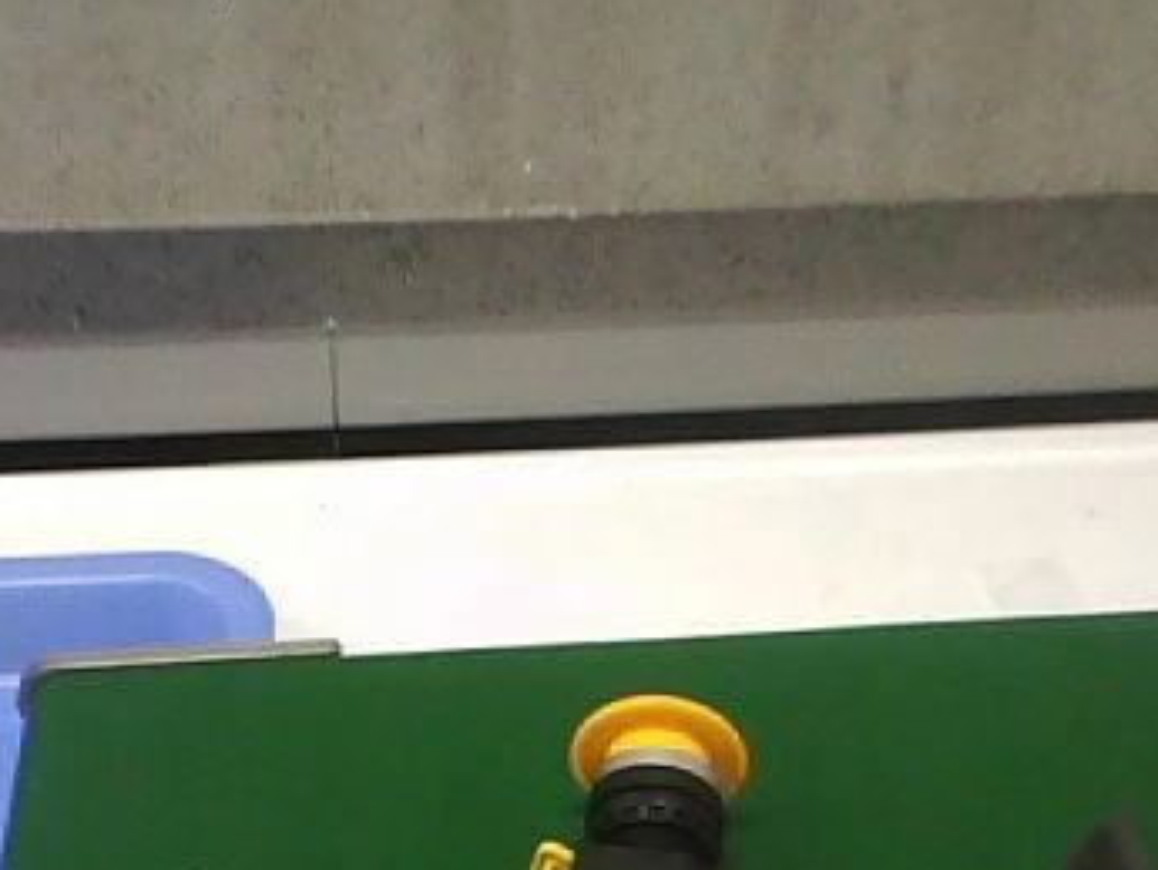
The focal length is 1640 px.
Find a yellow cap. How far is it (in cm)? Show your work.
Location: (652, 717)
Opposite edges: (575, 736), (746, 748)
Apparent span = √((746 − 575)² + (748 − 736)²) = 171 px
True span ≈ 3.7 cm
Distance from the camera = focal length × true span ÷ apparent span = 1640 × 3.7 ÷ 171 = 35.5 cm
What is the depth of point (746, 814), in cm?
37.5
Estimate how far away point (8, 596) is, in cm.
49.0
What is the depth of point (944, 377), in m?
0.58
